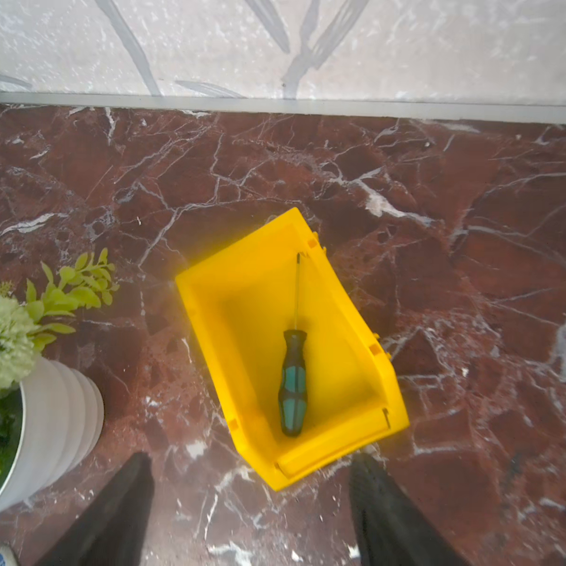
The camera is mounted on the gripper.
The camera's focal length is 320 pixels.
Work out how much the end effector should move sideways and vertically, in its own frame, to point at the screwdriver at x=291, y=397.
Right 0.034 m and down 0.117 m.
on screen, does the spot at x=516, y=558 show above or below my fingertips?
Below.
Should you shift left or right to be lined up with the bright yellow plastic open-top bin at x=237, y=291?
Left.
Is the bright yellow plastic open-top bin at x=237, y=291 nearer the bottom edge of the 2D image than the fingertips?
No.
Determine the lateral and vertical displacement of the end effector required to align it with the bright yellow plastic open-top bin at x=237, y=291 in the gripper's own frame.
Left 0.016 m and down 0.070 m.
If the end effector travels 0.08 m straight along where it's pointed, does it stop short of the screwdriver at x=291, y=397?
Yes.
